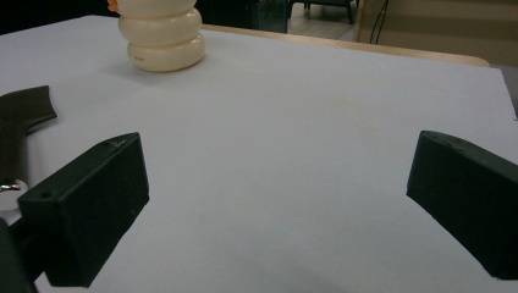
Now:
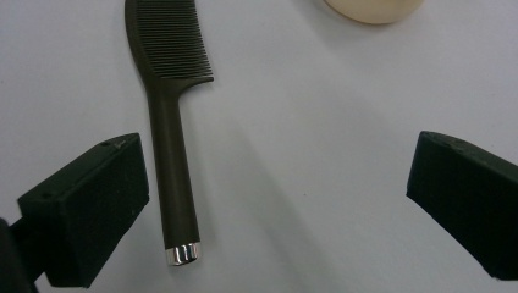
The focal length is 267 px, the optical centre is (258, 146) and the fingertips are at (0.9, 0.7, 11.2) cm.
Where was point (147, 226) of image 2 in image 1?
out of view
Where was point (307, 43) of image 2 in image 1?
[133, 88]
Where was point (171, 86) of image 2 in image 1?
[18, 125]
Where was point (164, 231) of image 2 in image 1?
out of view
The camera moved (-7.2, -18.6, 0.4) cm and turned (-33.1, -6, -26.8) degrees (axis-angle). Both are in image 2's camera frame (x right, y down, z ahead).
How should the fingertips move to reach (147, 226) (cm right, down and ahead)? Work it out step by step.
Match in image 1: out of view, so can't triangulate
Depth by eye ≈ 15.5 cm
Right of the camera = (x − centre x) × depth ÷ focal length = (147 − 258) × 15.5 ÷ 267 = -6.4 cm
Down from the camera = (y − centre y) × depth ÷ focal length = (226 − 146) × 15.5 ÷ 267 = 4.6 cm
From the fingertips = (right, down, depth) − fingertips = (-6.4, 4.6, 15.5) − (0.9, 0.7, 11.2) = (-7.3, 3.9, 4.3) cm
Is that point where the fingertips would close? no
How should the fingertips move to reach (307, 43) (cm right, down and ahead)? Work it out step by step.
Match in image 1: (133, 88)
Lens distortion: small
Without the rotation = (133, 88) rotated by (33.1, 6, 26.8) degrees = (217, -187)
Disparity in y = -187 − 43 = -230 px
Pixels from centre = -187 − 146 = -333 px
Depth = (focal length × move down − pixels from centre × move ahead) ÷ disparity = (267 × (-18.6) − (-333) × 0.4) ÷ (-230) = (-4966.2 − (-133.2)) ÷ (-230) = -4833 ÷ (-230) = 21.0 cm
Right of the camera = (x − centre x) × depth ÷ focal length = (307 − 258) × 21.0 ÷ 267 = 3.9 cm
Down from the camera = (y − centre y) × depth ÷ focal length = (43 − 146) × 21.0 ÷ 267 = -8.1 cm
From the fingertips = (right, down, depth) − fingertips = (3.9, -8.1, 21.0) − (0.9, 0.7, 11.2) = (3.0, -8.8, 9.8) cm
Is that point where the fingertips would close? no
